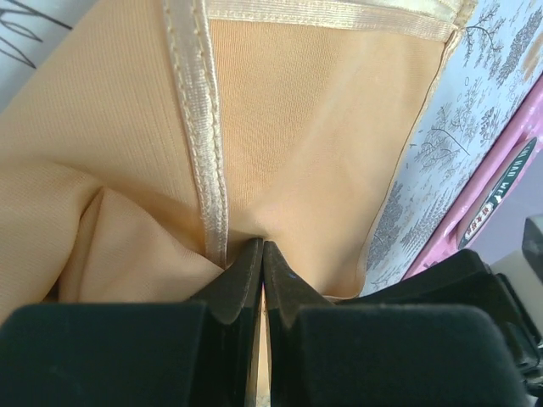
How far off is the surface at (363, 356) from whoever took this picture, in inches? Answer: 1.2 inches
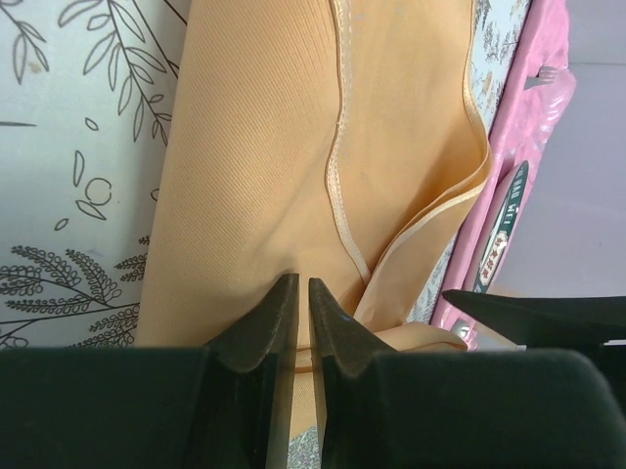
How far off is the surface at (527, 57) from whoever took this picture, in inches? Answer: 13.5 inches
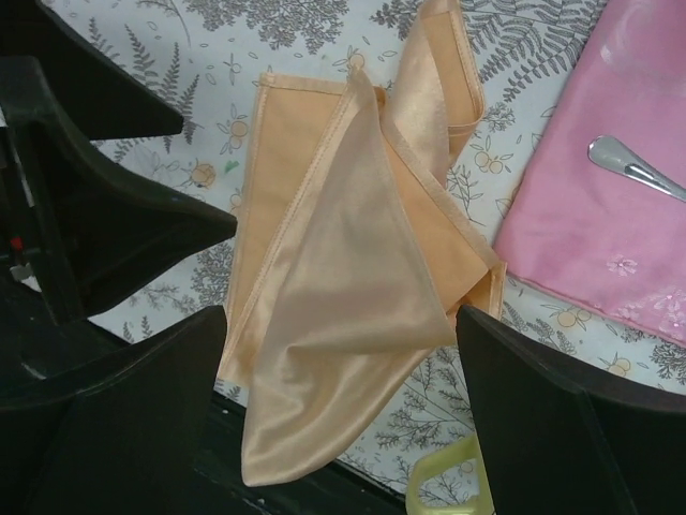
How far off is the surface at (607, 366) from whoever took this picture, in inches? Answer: 10.9 inches
